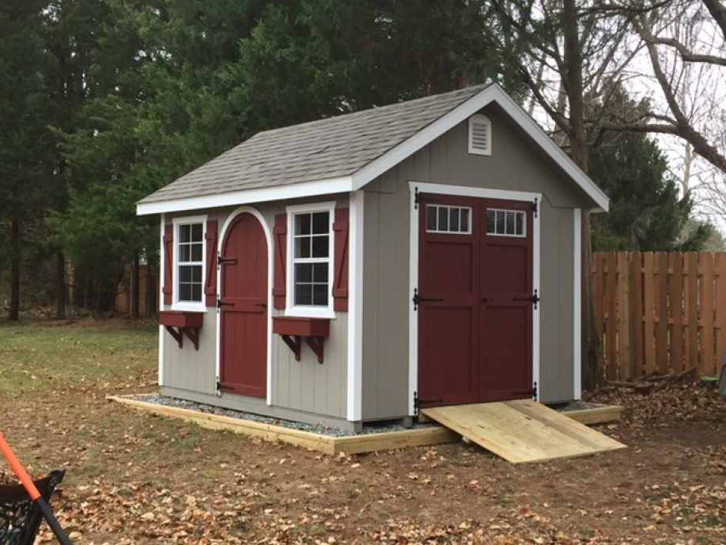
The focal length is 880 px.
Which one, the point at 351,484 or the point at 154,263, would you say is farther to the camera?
the point at 154,263

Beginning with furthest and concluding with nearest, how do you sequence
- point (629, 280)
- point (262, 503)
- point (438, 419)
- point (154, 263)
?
point (154, 263), point (629, 280), point (438, 419), point (262, 503)

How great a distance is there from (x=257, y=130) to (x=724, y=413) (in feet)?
35.8

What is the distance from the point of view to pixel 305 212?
9479 mm

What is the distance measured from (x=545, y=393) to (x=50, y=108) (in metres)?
20.7

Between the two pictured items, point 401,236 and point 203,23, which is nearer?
point 401,236

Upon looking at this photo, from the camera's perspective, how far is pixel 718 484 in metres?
7.25

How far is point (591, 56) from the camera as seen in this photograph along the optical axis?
1265 cm

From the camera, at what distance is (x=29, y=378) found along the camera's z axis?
14.1 m

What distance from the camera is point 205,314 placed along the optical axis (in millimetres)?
11038

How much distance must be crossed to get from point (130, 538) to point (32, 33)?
2338cm

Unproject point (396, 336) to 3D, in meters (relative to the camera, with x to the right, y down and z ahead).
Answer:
(0.34, 0.66, 9.09)

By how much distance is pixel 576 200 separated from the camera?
10.7 metres

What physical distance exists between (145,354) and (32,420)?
7.64 meters

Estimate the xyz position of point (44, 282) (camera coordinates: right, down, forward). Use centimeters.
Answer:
(-1091, 35, 3021)

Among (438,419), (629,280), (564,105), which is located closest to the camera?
(438,419)

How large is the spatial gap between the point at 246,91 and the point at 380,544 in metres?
13.1

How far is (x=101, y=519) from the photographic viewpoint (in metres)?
6.15

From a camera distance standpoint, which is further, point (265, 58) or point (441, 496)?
point (265, 58)

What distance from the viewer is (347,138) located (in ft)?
33.5

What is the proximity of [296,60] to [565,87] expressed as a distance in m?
6.15

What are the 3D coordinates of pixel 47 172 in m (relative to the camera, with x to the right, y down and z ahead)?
(-9.53, -3.03, 26.57)

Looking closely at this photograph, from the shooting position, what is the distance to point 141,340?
20.5m
